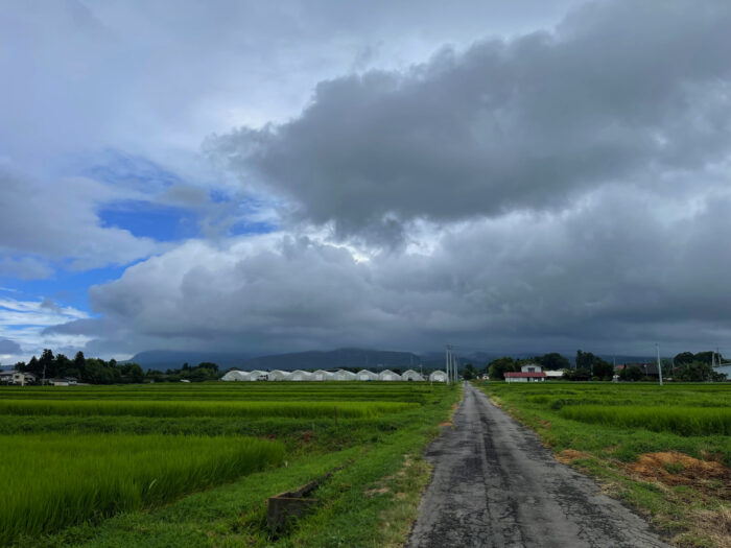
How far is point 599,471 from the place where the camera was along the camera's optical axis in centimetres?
1275

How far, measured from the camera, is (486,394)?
77.6 m

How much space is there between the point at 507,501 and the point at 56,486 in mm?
9269

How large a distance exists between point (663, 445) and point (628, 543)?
1172 cm

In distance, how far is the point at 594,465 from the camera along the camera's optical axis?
13.6 meters

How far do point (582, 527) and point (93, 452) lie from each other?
13780 millimetres

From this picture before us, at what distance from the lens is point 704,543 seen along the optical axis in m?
7.20

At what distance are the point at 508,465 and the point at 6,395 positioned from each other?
61.8 m

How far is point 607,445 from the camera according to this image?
17.2 meters

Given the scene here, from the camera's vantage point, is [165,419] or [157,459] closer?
[157,459]

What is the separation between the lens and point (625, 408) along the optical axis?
2627 centimetres

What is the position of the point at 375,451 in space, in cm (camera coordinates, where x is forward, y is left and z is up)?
(1688, -37, -662)

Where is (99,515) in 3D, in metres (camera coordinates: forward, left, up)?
(9.27, 5.45, -4.94)

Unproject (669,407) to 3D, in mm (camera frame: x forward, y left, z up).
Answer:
(25750, -17324, -7607)

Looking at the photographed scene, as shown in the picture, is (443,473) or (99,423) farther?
(99,423)

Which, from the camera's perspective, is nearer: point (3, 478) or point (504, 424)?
point (3, 478)

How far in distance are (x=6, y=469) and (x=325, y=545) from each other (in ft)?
30.0

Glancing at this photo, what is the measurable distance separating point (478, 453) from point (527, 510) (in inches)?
291

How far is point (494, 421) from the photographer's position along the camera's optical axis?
2833cm

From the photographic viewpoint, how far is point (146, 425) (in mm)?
26781

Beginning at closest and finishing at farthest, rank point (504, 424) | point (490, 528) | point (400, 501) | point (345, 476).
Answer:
1. point (490, 528)
2. point (400, 501)
3. point (345, 476)
4. point (504, 424)

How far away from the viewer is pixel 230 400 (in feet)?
145

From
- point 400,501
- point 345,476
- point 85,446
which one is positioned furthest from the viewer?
point 85,446
